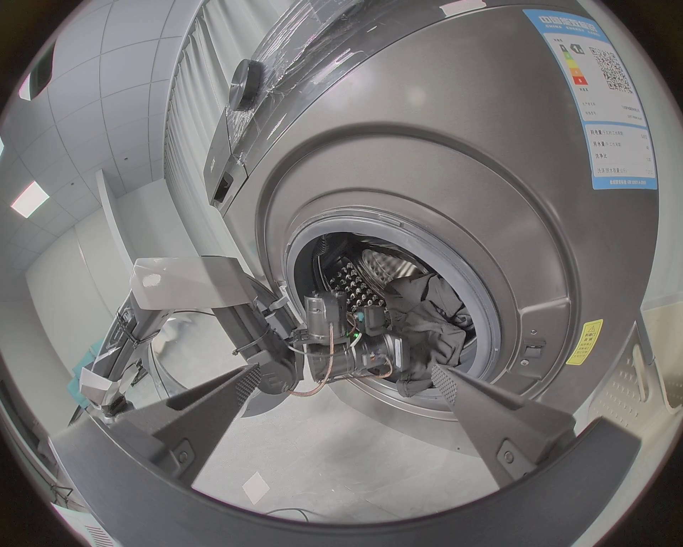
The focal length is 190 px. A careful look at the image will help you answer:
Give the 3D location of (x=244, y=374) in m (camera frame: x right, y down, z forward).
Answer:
(-0.050, 0.052, 0.082)

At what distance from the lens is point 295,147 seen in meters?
0.15

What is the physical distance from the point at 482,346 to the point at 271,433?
2.721 ft

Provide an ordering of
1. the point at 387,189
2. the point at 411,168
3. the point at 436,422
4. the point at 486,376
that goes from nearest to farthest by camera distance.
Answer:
the point at 411,168
the point at 387,189
the point at 486,376
the point at 436,422

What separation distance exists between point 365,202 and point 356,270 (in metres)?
0.46

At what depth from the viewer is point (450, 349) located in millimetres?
270

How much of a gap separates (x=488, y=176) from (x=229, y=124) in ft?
0.96

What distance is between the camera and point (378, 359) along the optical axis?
25.1 centimetres

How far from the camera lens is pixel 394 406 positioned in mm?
338

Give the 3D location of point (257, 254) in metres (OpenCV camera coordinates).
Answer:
(-0.166, -0.037, 0.345)

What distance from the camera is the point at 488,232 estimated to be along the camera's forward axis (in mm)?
104

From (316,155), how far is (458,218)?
130mm

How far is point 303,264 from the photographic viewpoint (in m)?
0.29

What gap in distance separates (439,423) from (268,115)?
53.7 cm

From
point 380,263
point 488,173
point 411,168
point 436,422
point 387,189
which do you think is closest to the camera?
point 488,173

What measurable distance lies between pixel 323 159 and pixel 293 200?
0.07 metres

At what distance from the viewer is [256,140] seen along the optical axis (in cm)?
16.9

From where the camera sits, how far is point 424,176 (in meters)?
0.11

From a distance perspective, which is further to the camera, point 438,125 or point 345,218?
point 345,218

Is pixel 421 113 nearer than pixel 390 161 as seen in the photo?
Yes

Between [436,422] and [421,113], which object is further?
[436,422]

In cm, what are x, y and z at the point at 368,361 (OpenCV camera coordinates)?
(3.7, 12.5, 24.6)

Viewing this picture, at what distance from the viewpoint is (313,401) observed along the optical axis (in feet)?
2.20
